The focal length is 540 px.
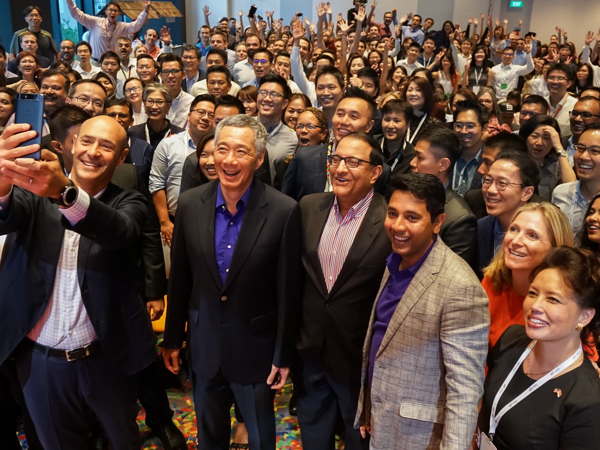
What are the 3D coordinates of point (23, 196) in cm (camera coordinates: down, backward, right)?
(-10, -185, -100)

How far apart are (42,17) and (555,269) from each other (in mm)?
10866

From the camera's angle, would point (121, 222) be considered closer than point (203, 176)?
Yes

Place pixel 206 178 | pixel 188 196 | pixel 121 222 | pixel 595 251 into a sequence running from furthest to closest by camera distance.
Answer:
1. pixel 206 178
2. pixel 595 251
3. pixel 188 196
4. pixel 121 222

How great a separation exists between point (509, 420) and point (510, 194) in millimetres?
1239

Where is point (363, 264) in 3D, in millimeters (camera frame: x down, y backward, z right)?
(162, -2226, 254)

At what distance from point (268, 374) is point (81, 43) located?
5.94 metres

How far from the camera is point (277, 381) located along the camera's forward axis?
2.40m

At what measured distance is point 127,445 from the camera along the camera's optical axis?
237 centimetres

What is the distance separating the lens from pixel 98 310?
2036 millimetres

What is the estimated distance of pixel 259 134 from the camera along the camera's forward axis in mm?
2310

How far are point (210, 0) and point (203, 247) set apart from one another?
58.5 ft

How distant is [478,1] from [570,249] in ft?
59.2

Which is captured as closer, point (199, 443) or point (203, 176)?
point (199, 443)

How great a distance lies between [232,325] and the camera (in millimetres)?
2281

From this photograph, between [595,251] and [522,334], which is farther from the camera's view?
[595,251]

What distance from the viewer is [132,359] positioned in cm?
220

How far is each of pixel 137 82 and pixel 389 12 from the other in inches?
533

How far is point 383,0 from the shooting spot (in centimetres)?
1764

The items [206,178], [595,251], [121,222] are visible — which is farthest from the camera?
[206,178]

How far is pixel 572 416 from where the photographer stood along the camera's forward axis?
1.69m

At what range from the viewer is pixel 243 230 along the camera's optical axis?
2.22 metres

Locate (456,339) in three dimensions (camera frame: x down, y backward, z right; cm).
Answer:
(39, -184, 52)
